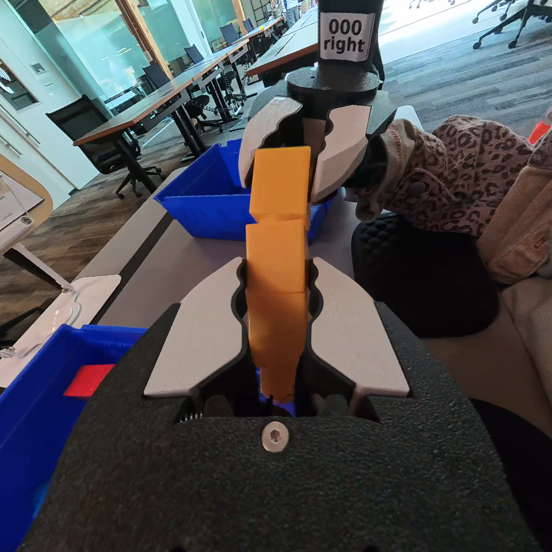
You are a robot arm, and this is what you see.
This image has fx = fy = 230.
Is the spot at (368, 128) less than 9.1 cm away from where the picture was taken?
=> no
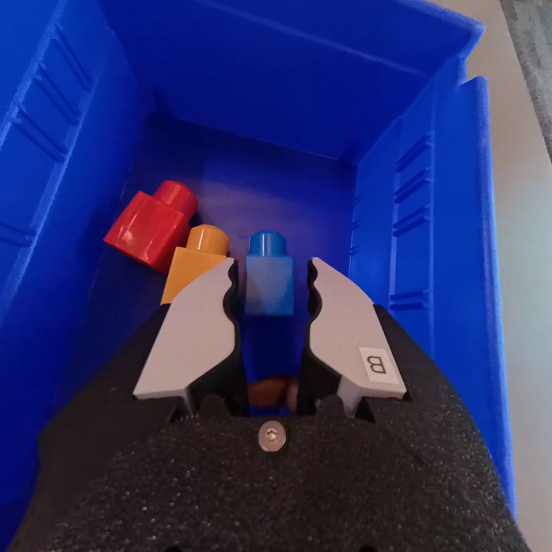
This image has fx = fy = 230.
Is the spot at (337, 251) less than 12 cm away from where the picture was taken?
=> no
